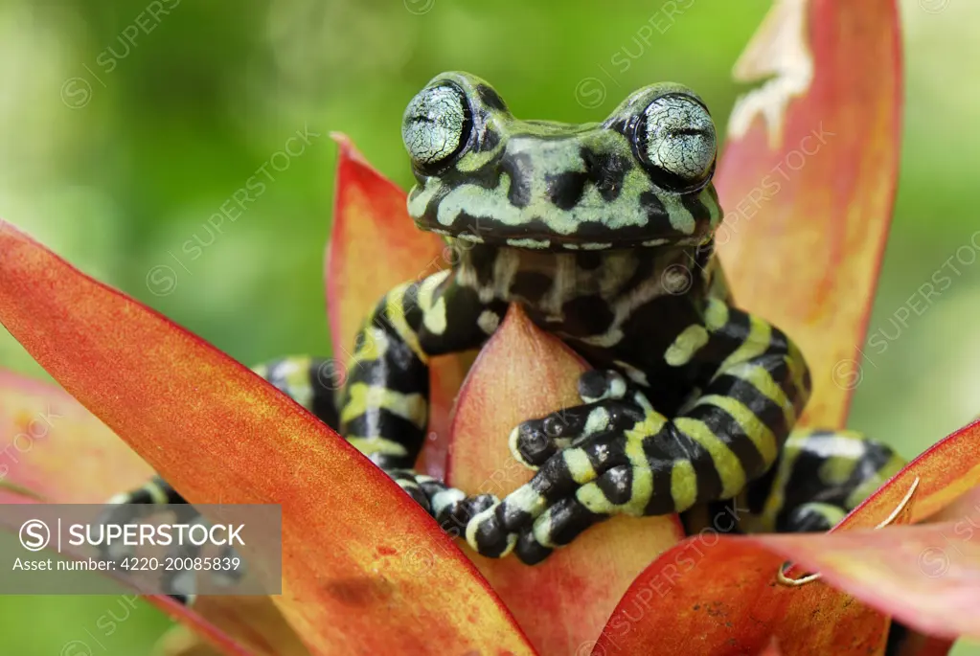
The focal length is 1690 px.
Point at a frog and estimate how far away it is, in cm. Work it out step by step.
Location: (607, 306)
Edge pixels: (408, 207), (843, 512)
Span in pixels = √((843 − 408)² + (512 − 207)²) = 531 px
True span ≈ 2.9 cm
Depth = focal length × true span / span in pixels = 1690 × 2.9 / 531 = 9.2 cm
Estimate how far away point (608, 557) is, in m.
0.088
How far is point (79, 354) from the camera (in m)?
0.080
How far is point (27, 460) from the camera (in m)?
0.102
